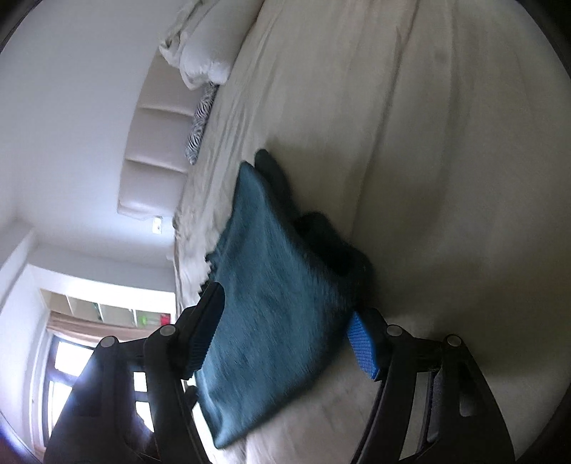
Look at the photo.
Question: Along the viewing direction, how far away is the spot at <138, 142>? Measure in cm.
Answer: 137.2

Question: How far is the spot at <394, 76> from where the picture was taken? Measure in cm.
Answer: 8.5

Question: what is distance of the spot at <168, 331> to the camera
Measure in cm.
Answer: 6.9

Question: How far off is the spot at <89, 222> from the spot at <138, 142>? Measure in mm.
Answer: 1092

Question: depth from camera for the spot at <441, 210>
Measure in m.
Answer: 0.069

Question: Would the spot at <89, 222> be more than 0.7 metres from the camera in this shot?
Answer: yes

